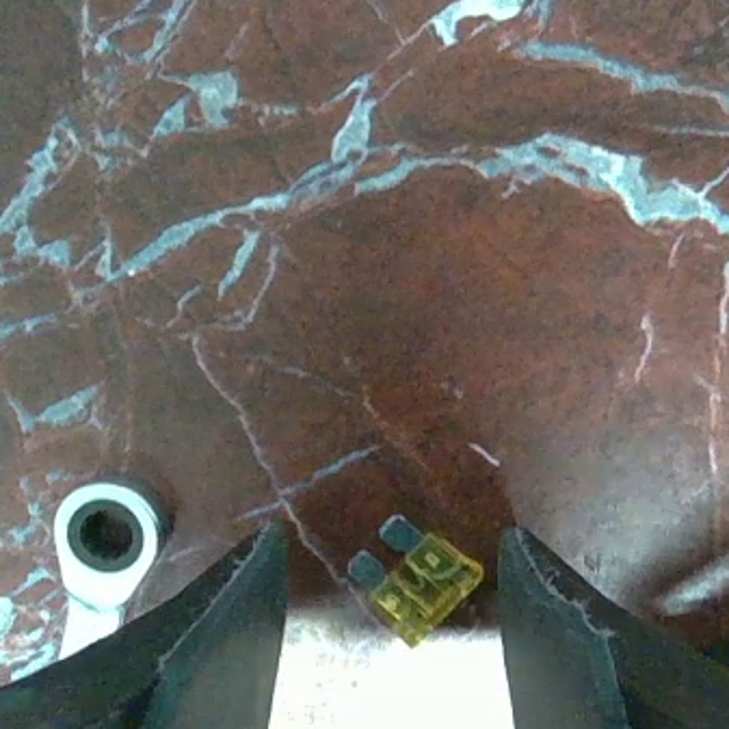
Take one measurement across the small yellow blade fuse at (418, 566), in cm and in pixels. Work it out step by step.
Real size ~ 1.8 cm
Edges: (376, 609), (447, 539)
Apparent size = sqrt((447 - 376)**2 + (609 - 539)**2) = 100 px
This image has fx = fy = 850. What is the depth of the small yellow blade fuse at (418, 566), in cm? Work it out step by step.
Depth = focal length * real size / apparent size = 850 * 1.8 / 100 = 15.3 cm
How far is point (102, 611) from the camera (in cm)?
15.0
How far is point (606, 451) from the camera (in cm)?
14.6
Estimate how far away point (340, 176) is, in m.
0.137
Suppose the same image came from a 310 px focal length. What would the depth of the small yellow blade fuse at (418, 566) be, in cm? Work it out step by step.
Depth = focal length * real size / apparent size = 310 * 1.8 / 100 = 5.6 cm
